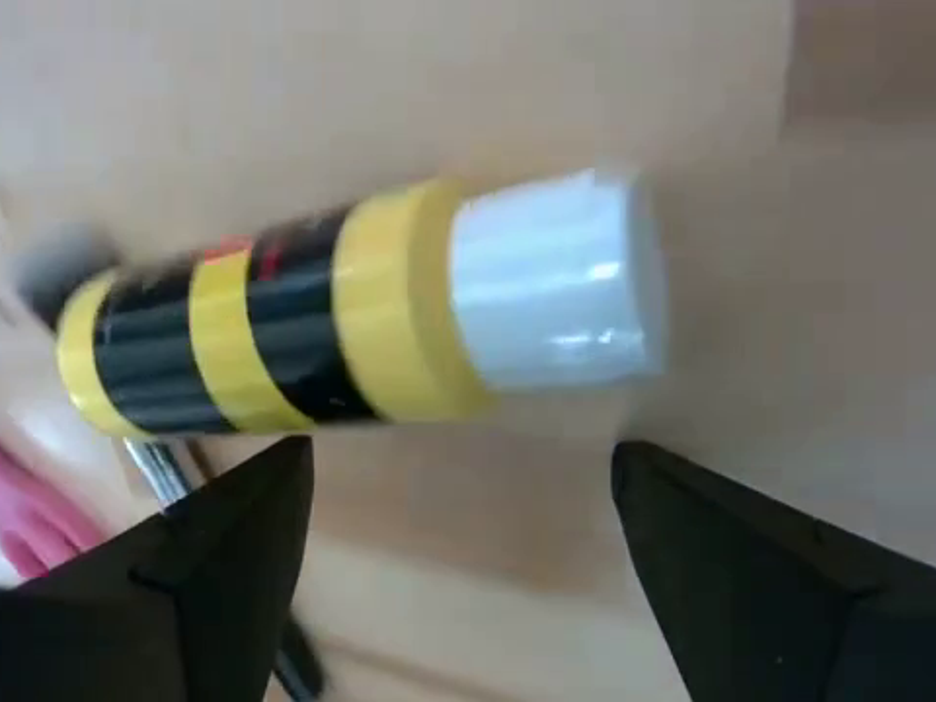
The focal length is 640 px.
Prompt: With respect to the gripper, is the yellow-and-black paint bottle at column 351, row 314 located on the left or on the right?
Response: Left, I think.

